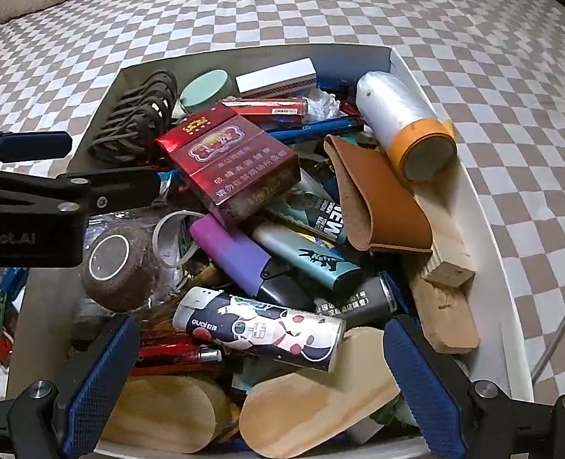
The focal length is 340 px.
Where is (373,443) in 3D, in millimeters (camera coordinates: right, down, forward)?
(55, 125, 168)

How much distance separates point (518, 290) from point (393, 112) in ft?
0.63

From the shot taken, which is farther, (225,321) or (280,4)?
(280,4)

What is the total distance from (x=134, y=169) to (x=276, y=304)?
9.2 centimetres

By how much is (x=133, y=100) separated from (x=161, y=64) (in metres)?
0.05

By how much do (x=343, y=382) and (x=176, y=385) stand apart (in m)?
0.08

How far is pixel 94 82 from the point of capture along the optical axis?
45.9cm

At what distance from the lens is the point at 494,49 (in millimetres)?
473

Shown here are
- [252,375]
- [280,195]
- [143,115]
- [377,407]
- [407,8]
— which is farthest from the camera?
[407,8]

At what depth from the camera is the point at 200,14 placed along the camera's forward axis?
1.836ft

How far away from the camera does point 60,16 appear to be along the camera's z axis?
674 mm

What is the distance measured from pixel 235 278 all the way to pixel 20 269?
0.26m

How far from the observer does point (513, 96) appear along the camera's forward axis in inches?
15.79

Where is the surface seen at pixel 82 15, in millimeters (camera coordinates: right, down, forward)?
(-509, -557, 649)

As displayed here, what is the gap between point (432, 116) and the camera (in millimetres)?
191

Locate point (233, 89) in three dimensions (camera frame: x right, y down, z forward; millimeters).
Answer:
(-43, -128, 292)

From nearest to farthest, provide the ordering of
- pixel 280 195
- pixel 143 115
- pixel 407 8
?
1. pixel 280 195
2. pixel 143 115
3. pixel 407 8

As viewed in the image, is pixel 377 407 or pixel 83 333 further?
pixel 83 333

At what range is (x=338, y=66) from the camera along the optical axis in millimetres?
291

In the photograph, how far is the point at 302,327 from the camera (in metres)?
0.15

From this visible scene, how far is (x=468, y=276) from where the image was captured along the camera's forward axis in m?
0.18

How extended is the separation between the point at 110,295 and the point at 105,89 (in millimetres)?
416

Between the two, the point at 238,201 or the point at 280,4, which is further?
the point at 280,4
